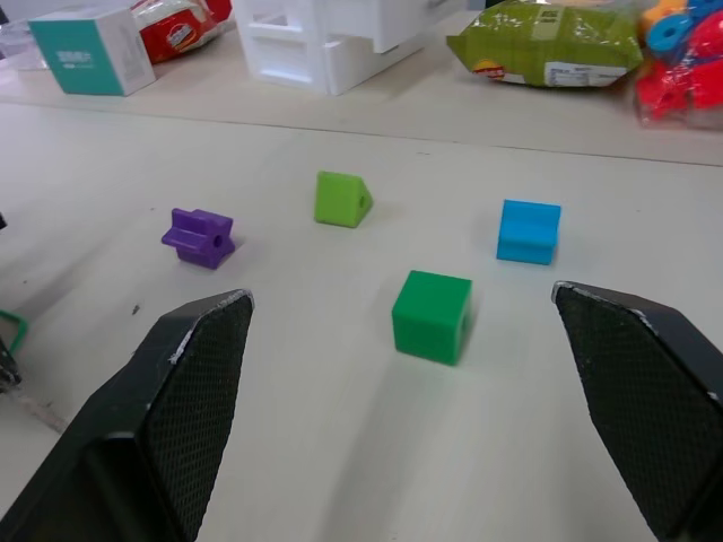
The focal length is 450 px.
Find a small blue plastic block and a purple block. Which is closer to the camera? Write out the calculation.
Small blue plastic block: at (528, 226), depth ≈ 22.8 cm
Purple block: at (199, 234), depth ≈ 25.8 cm
Compare the depths: 22.8 < 25.8
Closer: small blue plastic block
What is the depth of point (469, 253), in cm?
24.3
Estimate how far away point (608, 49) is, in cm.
34.1
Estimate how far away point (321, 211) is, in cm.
28.2
